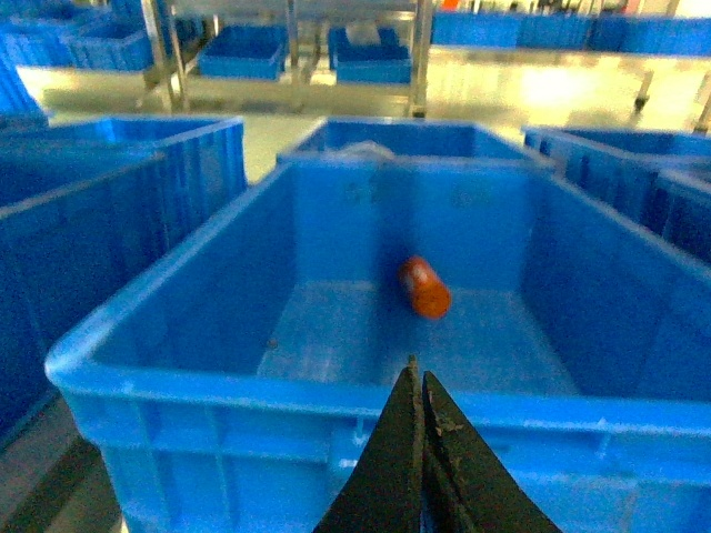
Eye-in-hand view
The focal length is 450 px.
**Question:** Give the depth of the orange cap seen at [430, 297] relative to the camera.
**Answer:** Along the camera's viewing axis, the orange cap seen at [430, 297] is 50.7 centimeters out.

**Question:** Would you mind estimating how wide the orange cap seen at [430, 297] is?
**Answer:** The width of the orange cap seen at [430, 297] is 4.2 centimeters.

